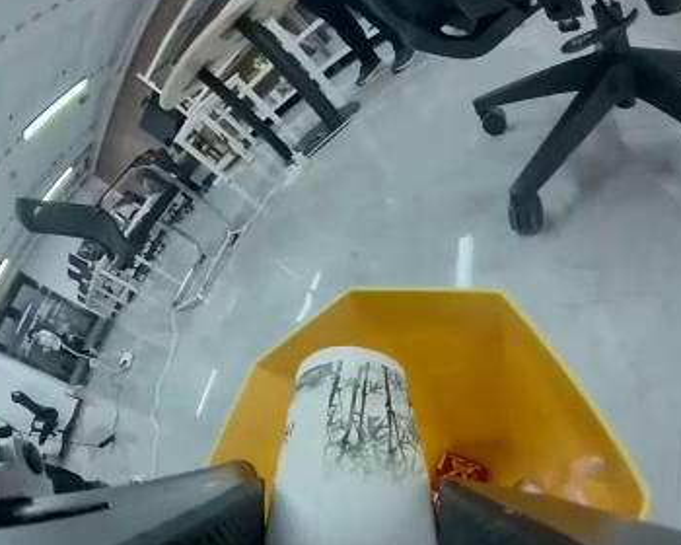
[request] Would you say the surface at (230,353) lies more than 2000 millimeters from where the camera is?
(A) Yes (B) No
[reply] (B) No
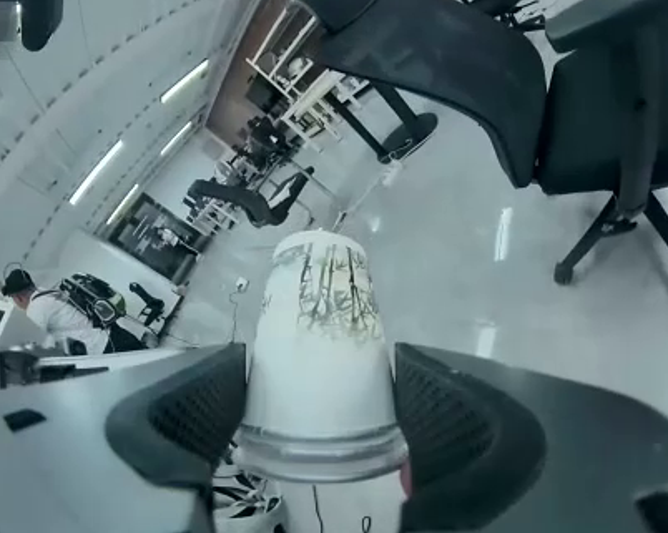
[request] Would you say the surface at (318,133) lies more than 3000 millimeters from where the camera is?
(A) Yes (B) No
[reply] (A) Yes
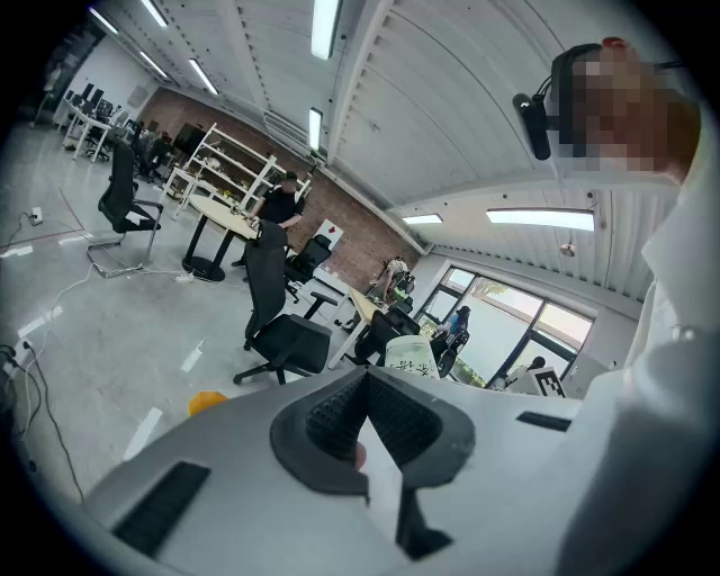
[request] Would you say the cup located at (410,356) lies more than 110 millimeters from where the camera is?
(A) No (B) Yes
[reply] (B) Yes
